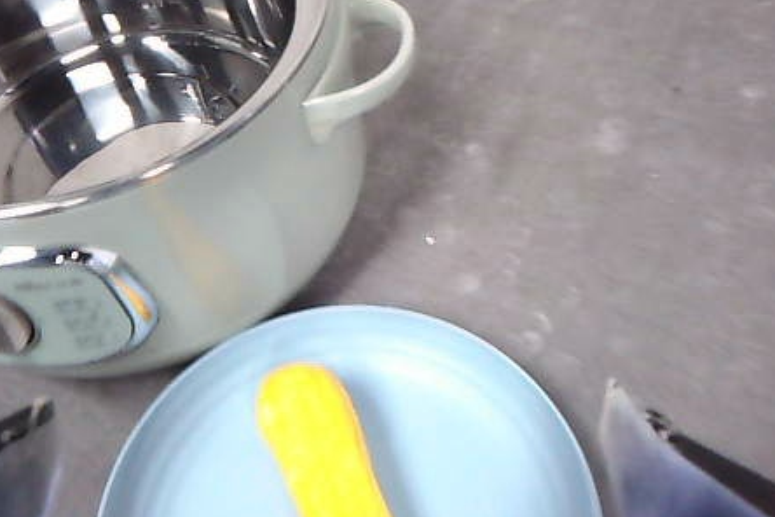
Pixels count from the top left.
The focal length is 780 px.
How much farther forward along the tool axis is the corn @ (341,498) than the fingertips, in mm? 134 millimeters.
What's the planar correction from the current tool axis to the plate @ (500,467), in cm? Right: 6.9 centimeters, down: 12.7 centimeters.
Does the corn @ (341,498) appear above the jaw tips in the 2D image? No.
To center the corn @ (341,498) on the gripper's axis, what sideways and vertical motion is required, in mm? Right: 2 millimeters, down: 118 millimeters.
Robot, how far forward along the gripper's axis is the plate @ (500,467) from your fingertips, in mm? 167 millimeters.
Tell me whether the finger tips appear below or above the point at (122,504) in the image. Above.
